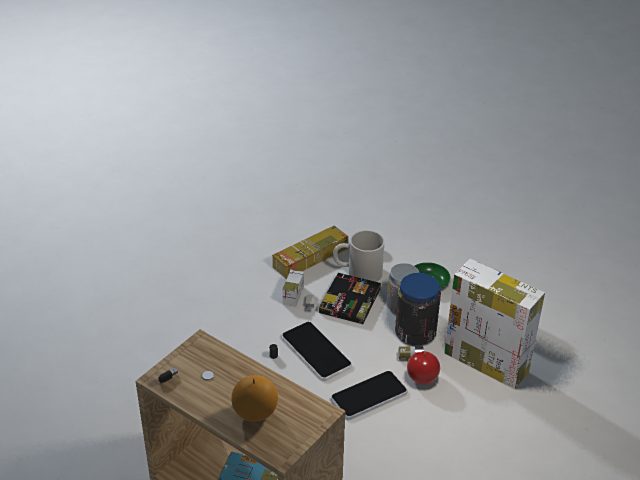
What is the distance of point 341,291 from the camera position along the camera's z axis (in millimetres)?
2130

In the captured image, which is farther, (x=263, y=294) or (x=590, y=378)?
(x=263, y=294)

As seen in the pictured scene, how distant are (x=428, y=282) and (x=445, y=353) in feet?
0.501

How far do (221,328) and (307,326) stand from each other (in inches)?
7.10

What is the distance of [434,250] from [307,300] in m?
0.349

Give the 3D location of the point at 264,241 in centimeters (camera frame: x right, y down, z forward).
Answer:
(-12.9, 0.4, 229.8)

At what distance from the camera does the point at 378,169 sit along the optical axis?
2.540 m

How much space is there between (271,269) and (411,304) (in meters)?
0.393

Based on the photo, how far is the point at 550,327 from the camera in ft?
6.818

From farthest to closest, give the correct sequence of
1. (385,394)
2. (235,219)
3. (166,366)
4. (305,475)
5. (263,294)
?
(235,219) > (263,294) > (385,394) > (166,366) > (305,475)

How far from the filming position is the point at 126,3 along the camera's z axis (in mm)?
3306

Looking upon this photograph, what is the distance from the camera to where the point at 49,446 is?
181.1 cm

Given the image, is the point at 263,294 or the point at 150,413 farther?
the point at 263,294

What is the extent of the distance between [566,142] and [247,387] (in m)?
1.466

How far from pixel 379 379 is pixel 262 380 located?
18.60 inches

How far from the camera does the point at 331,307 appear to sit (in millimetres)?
2089

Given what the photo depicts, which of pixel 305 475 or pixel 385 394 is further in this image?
pixel 385 394

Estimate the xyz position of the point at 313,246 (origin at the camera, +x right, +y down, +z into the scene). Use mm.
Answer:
(-15, 15, 2224)

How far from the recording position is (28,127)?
268.1cm

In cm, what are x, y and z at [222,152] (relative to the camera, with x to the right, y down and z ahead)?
(-25.7, -23.0, 259.4)

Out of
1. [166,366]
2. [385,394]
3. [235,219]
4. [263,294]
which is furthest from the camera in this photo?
[235,219]

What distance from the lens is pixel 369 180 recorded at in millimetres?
2500

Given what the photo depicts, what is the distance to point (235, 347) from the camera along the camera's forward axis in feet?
6.627
